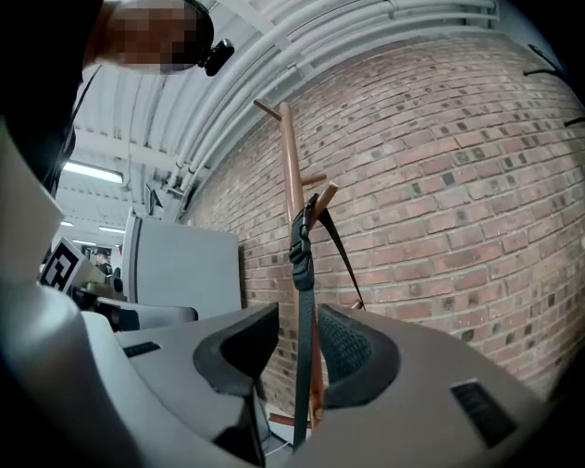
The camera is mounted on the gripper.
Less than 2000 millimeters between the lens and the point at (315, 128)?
Yep
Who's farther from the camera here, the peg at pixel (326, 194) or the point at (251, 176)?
Between the peg at pixel (326, 194) and the point at (251, 176), the greater distance from the camera belongs to the point at (251, 176).
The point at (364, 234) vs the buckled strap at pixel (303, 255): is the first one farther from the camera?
Yep
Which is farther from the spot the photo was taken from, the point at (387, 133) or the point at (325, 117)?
Between the point at (387, 133) and the point at (325, 117), the more distant from the lens is the point at (325, 117).
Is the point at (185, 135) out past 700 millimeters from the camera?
Yep
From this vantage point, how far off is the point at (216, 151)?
The camera's distance to the point at (216, 151) comes out to 1376 millimeters.
